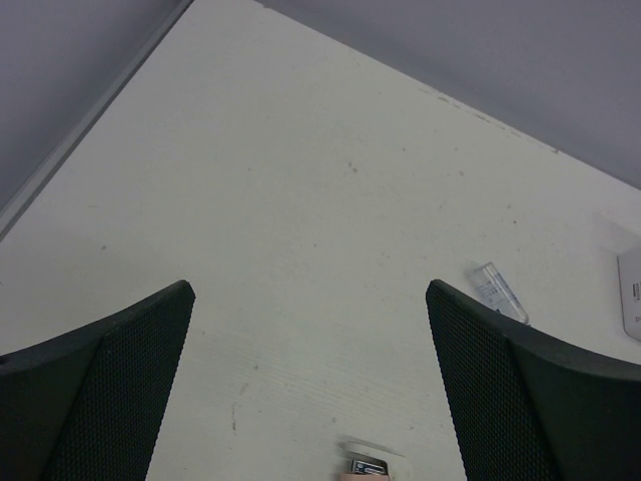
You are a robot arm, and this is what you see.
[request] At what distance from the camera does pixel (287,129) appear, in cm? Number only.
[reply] 52.5
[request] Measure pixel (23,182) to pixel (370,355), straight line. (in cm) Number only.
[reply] 40.2
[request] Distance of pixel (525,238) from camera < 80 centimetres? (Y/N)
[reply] Y.
